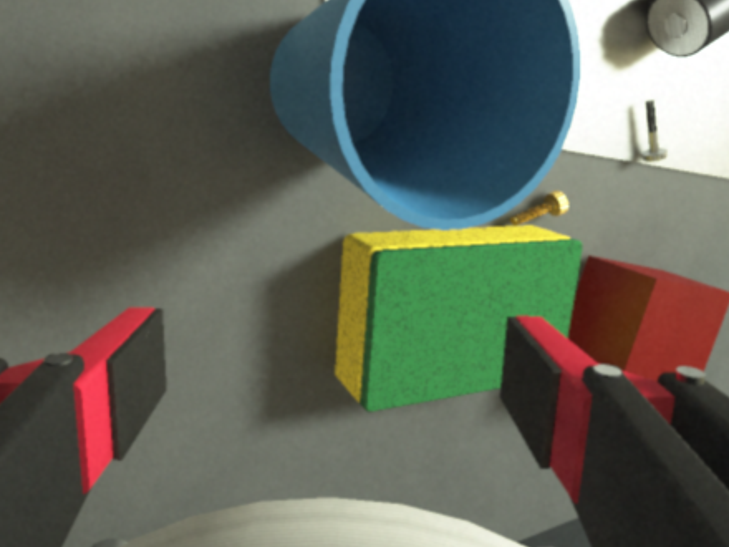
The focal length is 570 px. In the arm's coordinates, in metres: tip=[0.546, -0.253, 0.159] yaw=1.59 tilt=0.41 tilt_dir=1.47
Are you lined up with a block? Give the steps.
Block: at (645, 317)
Going straight down, the gripper lands at: (241, 251)
Error right in the image ≈ 0.185 m
Error up in the image ≈ -0.039 m
Image right, in the arm's axes = (cos(yaw), sin(yaw)) = (cos(1.59), sin(1.59)) = (-0.019, 1.000)
Image up, in the arm's axes = (-sin(yaw), cos(yaw)) = (-1.000, -0.019)
Move = error right * image right + error up * image up = 0.185 * (-0.019, 1.000) + (-0.039) * (-1.000, -0.019) = (0.035, 0.186) m
Goal = tip + move = (0.546, -0.253) + (0.035, 0.186) = (0.581, -0.067) m
Length of the move = sqrt(0.035^2 + 0.186^2) = 0.189 m
Lined up (within 0.02 m)? 0.189 >= 0.02, so no
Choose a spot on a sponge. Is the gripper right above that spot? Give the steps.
Sponge: at (444, 307)
Going straight down, the gripper lands at: (241, 251)
Error right in the image ≈ 0.077 m
Error up in the image ≈ -0.021 m
Image right, in the arm's axes = (cos(yaw), sin(yaw)) = (cos(1.59), sin(1.59)) = (-0.019, 1.000)
Image up, in the arm's axes = (-sin(yaw), cos(yaw)) = (-1.000, -0.019)
Move = error right * image right + error up * image up = 0.077 * (-0.019, 1.000) + (-0.021) * (-1.000, -0.019) = (0.020, 0.077) m
Goal = tip + move = (0.546, -0.253) + (0.020, 0.077) = (0.566, -0.176) m
Length of the move = sqrt(0.020^2 + 0.077^2) = 0.080 m
Lined up (within 0.02 m)? 0.080 >= 0.02, so no
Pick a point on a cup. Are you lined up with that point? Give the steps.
Cup: at (438, 75)
Going straight down, the gripper lands at: (241, 251)
Error right in the image ≈ 0.065 m
Error up in the image ≈ 0.069 m
Image right, in the arm's axes = (cos(yaw), sin(yaw)) = (cos(1.59), sin(1.59)) = (-0.019, 1.000)
Image up, in the arm's axes = (-sin(yaw), cos(yaw)) = (-1.000, -0.019)
Move = error right * image right + error up * image up = 0.065 * (-0.019, 1.000) + 0.069 * (-1.000, -0.019) = (-0.070, 0.064) m
Goal = tip + move = (0.546, -0.253) + (-0.070, 0.064) = (0.476, -0.189) m
Length of the move = sqrt((-0.070)^2 + 0.064^2) = 0.095 m
Lined up (within 0.02 m)? 0.095 >= 0.02, so no
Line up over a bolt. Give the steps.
Bolt: at (549, 206)
Going straight down, the gripper lands at: (241, 251)
Error right in the image ≈ 0.149 m
Error up in the image ≈ 0.011 m
Image right, in the arm's axes = (cos(yaw), sin(yaw)) = (cos(1.59), sin(1.59)) = (-0.019, 1.000)
Image up, in the arm's axes = (-sin(yaw), cos(yaw)) = (-1.000, -0.019)
Move = error right * image right + error up * image up = 0.149 * (-0.019, 1.000) + 0.011 * (-1.000, -0.019) = (-0.014, 0.149) m
Goal = tip + move = (0.546, -0.253) + (-0.014, 0.149) = (0.532, -0.104) m
Length of the move = sqrt((-0.014)^2 + 0.149^2) = 0.150 m
Lined up before the move (within 0.02 m)? 0.150 >= 0.02, so no
